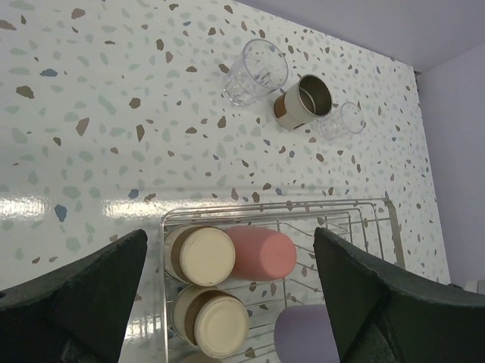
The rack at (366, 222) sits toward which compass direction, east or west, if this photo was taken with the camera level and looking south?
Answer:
West.
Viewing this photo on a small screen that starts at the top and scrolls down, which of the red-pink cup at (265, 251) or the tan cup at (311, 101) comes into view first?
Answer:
The tan cup.
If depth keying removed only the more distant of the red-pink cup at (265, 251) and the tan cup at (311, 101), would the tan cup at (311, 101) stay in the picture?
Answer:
No.
